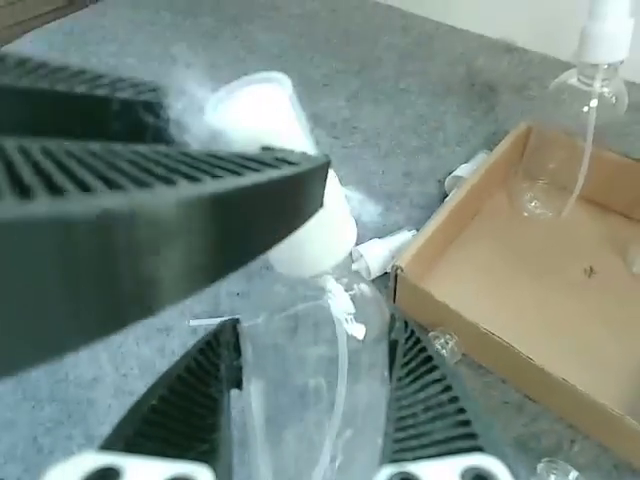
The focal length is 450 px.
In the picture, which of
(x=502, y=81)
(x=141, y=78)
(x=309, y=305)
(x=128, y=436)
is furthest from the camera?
(x=141, y=78)

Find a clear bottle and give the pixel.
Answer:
(301, 401)

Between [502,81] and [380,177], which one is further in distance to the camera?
[502,81]

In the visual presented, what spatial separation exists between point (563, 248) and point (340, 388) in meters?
0.216

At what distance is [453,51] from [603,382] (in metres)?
0.340

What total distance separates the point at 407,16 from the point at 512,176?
0.901 feet

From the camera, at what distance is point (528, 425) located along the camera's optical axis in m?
0.228

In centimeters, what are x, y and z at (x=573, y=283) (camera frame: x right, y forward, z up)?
(14.6, 27.4, -2.6)

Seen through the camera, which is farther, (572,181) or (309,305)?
(572,181)

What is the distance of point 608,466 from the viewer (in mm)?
213

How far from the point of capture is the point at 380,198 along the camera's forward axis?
33.5 centimetres

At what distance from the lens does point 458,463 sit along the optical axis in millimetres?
77

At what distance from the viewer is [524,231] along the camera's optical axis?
0.302m

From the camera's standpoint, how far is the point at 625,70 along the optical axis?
385 mm

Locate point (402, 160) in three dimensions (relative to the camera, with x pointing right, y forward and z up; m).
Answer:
(0.057, 0.359, 0.064)

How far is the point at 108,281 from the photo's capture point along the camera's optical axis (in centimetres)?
6.1

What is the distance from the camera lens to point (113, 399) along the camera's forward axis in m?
0.255

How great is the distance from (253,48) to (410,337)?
1.495ft
